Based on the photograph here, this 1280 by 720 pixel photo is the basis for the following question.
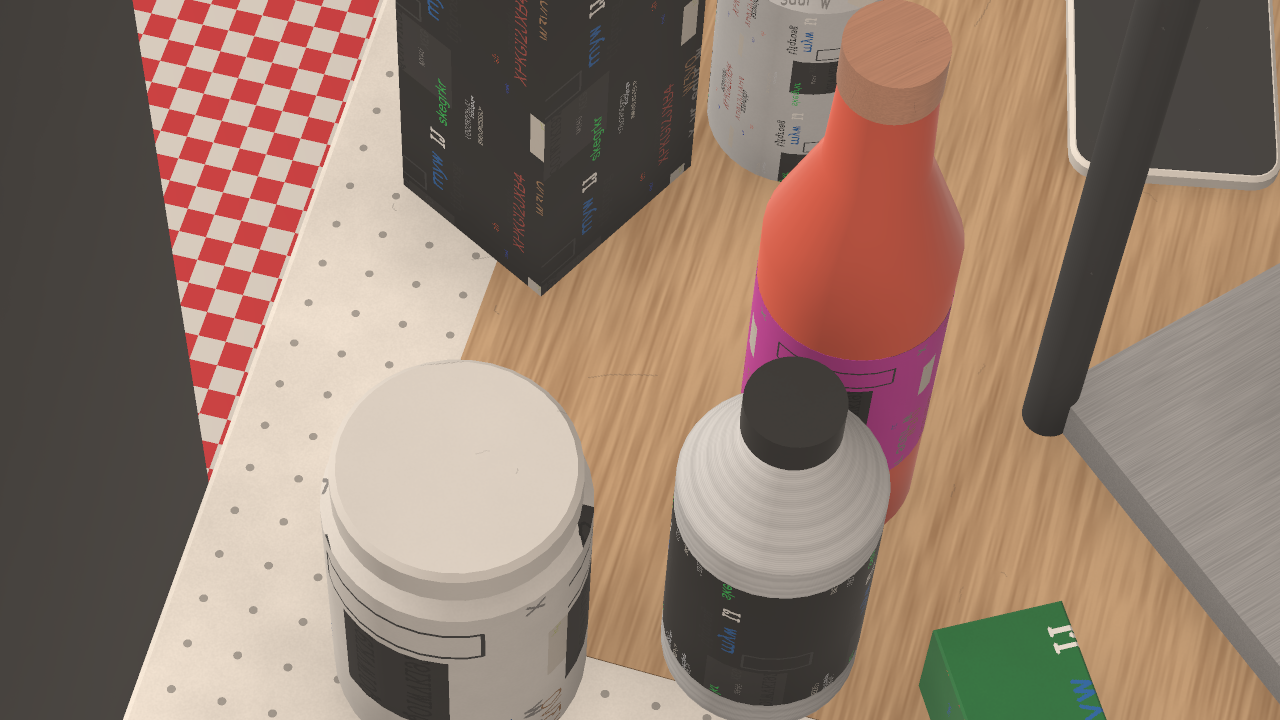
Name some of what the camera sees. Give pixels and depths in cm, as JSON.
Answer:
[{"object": "jar", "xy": [458, 547], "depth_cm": 90.2}]

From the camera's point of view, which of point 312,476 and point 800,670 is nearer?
point 800,670

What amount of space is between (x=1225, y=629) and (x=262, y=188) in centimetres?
126.0

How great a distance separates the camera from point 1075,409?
105.7cm

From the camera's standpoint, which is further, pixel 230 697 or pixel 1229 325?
pixel 1229 325

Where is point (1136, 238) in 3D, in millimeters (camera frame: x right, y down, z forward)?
(173, -42, 1115)

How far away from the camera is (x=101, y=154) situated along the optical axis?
5.337ft

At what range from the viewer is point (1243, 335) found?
1075 mm

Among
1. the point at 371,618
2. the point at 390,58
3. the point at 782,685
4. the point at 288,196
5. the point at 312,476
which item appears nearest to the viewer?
the point at 371,618

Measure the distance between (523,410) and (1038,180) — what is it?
276mm

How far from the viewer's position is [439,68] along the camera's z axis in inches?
40.70

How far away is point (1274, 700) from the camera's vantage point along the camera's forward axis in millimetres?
1024

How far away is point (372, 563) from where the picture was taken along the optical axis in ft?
2.972

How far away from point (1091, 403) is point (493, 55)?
0.759 ft

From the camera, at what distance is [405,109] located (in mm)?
1073

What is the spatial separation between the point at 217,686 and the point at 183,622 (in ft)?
0.084

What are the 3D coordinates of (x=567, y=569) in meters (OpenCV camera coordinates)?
(-0.021, 0.060, 0.922)

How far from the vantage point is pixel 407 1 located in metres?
1.019
